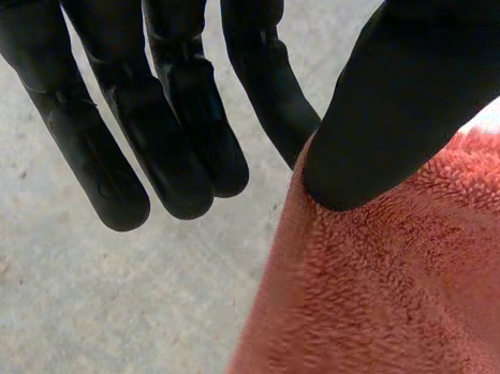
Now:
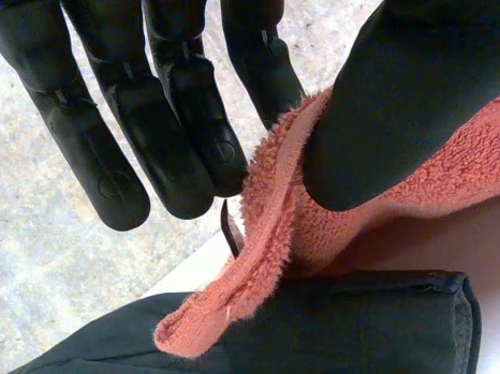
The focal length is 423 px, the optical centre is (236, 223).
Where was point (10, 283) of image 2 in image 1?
out of view
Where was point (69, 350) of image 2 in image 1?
out of view
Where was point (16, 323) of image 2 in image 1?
out of view
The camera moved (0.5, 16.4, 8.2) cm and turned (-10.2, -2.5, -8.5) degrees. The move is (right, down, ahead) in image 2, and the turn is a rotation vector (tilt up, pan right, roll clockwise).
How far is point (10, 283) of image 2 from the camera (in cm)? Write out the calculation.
In image 1: out of view, so can't triangulate
Estimated depth ~ 57.4 cm
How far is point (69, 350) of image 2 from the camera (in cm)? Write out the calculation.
In image 1: out of view, so can't triangulate
Estimated depth ~ 24.4 cm
